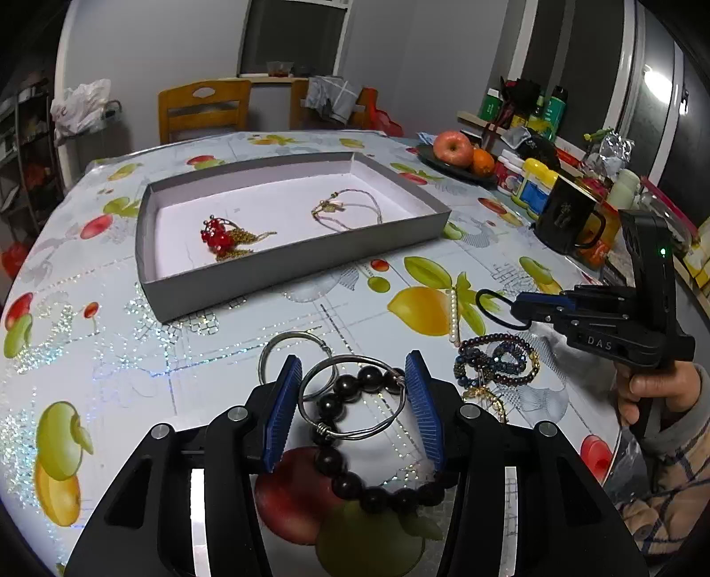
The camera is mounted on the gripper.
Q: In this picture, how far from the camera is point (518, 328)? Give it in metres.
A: 0.21 metres, roughly.
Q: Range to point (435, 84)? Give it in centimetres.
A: Approximately 102 centimetres.
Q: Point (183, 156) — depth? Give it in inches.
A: The depth is 16 inches.
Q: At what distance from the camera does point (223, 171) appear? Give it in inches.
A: Point (223, 171) sits about 11 inches away.
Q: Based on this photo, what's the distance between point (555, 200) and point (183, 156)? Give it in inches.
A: Roughly 26 inches in a straight line.
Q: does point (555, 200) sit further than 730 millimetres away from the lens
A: nope
